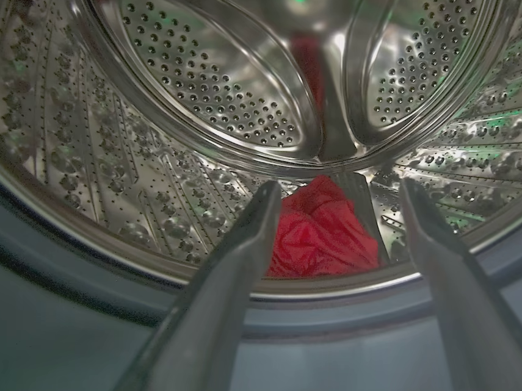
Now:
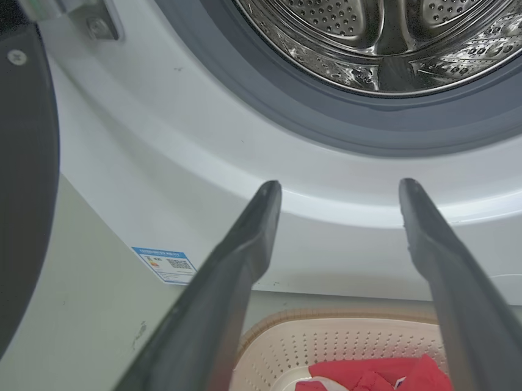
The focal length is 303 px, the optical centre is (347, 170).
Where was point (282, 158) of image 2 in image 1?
out of view
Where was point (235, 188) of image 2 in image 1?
out of view
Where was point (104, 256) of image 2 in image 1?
out of view
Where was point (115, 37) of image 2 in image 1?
out of view
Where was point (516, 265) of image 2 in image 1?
out of view
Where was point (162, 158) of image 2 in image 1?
out of view
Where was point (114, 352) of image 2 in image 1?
out of view
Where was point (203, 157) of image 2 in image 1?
out of view
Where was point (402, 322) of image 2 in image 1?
out of view
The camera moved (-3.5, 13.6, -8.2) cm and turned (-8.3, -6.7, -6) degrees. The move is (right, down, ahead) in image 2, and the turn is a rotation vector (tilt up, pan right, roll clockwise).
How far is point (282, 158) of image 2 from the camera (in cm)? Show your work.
Match in image 1: out of view, so can't triangulate
Depth: about 27.4 cm
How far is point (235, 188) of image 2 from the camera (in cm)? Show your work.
Match in image 1: out of view, so can't triangulate
Depth: about 28.1 cm
